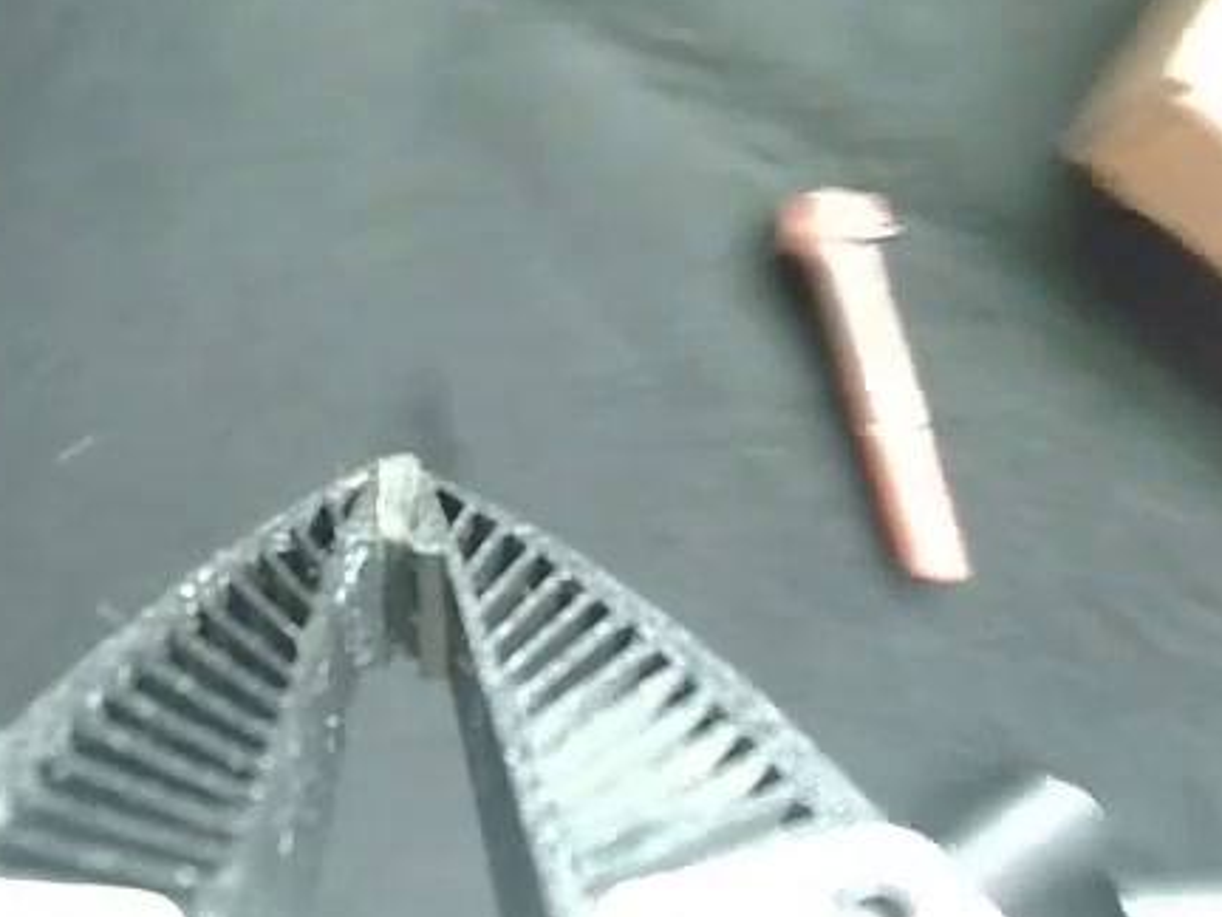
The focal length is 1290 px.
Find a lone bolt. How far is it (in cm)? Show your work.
Position in the image: (875, 380)
Edge pixels: (821, 191), (964, 579)
Size in pixels = sqrt((964 - 821)^2 + (579 - 191)^2) = 414 px
Real size: about 7.7 cm
Depth = focal length * real size / size in pixels = 1290 * 7.7 / 414 = 24.0 cm
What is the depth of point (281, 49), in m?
0.229
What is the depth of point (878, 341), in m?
0.242
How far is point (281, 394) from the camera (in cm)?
22.0
